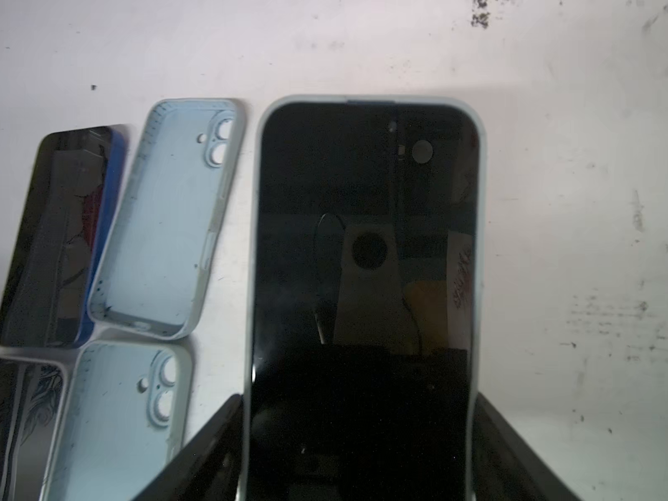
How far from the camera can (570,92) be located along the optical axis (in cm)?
15.4

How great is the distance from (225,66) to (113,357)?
0.203m

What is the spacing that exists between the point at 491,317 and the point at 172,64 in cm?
28.5

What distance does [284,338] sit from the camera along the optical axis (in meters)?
0.090

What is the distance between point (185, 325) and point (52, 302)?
10.3 cm

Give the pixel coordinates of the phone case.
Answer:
(369, 99)

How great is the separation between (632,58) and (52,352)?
1.296 ft

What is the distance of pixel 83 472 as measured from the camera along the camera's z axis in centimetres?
17.7

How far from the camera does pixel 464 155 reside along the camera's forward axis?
0.279 ft

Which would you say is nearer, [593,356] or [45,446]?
[593,356]

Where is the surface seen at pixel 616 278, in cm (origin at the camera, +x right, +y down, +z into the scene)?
(14.4, 1.3, 13.1)

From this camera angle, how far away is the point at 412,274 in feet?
0.283

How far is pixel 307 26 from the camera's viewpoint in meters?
0.209

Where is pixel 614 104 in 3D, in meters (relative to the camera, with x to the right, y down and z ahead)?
(0.161, -0.079, 0.147)

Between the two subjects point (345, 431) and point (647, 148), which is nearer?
point (345, 431)

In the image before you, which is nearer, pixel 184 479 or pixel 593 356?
pixel 184 479

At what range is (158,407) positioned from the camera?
174 millimetres

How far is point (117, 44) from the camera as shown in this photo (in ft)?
0.826
